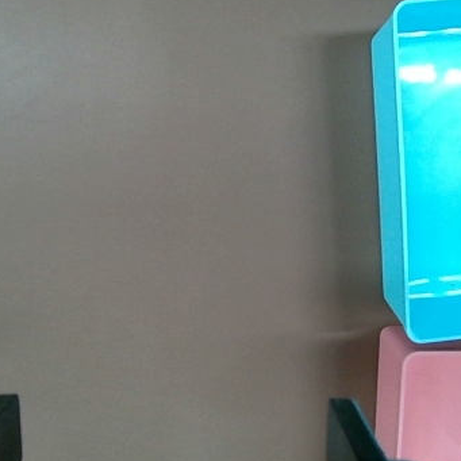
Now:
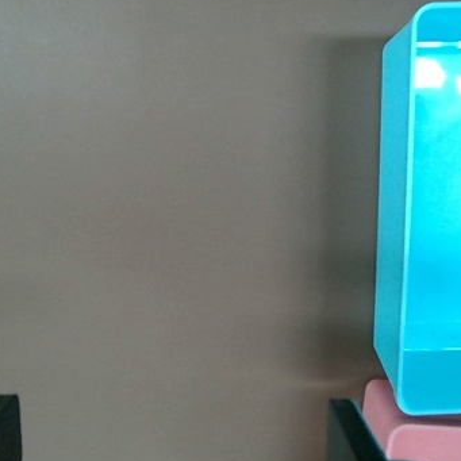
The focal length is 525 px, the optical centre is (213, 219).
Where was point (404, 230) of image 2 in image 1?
[401, 187]
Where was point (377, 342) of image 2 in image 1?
[387, 293]
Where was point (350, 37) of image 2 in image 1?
[343, 33]
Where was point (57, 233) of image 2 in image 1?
[106, 217]
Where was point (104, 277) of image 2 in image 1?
[148, 253]
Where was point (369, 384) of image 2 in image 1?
[383, 331]
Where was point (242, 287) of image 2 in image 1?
[267, 253]
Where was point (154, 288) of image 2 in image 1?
[192, 259]
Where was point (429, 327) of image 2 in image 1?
[430, 277]
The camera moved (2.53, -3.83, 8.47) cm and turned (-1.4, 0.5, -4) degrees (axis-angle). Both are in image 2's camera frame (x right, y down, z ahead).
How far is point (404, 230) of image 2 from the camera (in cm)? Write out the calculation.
Same point in image 1: (401, 187)
Lens distortion: small
With the camera's turn undone = (401, 187) rotated by (1.4, -0.5, 4) degrees = (398, 187)
Shift in y = 187 - 230 = -43 px
Pixels from centre = 187 - 219 = -32 px
Depth = (focal length * move down - pixels from centre * move ahead) / shift = (525 * (-3.83) - (-32) * 8.47) / (-43) = (-2010.75 - (-271.04)) / (-43) = -1739.71 / (-43) = 40.5 cm
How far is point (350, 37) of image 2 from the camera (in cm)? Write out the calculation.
Same point in image 1: (343, 33)
Lens distortion: small
With the camera's turn undone = (343, 33) rotated by (1.4, -0.5, 4) degrees = (352, 28)
Shift in y = 28 - 37 = -9 px, too small to triangulate
Estimated depth ~ 46.7 cm
